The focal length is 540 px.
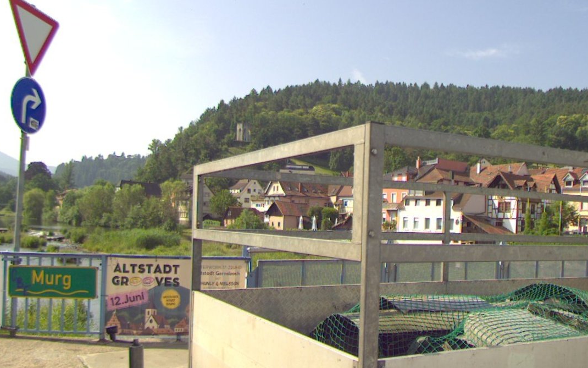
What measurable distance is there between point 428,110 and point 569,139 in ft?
2.53

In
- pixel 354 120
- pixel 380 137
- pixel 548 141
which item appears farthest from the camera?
pixel 548 141

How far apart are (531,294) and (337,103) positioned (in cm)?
242

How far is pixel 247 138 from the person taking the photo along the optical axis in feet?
8.09

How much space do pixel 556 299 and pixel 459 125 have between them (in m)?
2.47

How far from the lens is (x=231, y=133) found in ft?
8.72

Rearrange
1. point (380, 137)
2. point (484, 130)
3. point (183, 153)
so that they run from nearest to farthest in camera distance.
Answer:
point (380, 137) < point (484, 130) < point (183, 153)

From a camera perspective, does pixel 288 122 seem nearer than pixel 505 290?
Yes

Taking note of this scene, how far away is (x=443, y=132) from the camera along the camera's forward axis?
77.8 inches

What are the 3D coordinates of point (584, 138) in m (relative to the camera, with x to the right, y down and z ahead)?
(1.22, -0.18, 2.29)

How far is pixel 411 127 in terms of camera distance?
6.18ft

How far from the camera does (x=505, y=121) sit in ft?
6.71

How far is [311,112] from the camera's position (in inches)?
79.5

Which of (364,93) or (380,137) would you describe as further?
(380,137)

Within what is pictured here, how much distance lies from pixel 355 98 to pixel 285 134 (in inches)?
18.7

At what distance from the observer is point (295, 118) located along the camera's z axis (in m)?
2.10

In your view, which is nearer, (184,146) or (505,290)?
(184,146)

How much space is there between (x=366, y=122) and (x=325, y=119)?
13.8 inches

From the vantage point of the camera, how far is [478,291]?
147 inches

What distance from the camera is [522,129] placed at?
2115 millimetres

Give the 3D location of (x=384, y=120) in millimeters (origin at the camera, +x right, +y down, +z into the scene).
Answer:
(293, -194, 1757)

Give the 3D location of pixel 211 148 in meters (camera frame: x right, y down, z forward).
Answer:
(-0.45, -0.18, 2.92)

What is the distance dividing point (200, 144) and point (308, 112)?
1.19 metres
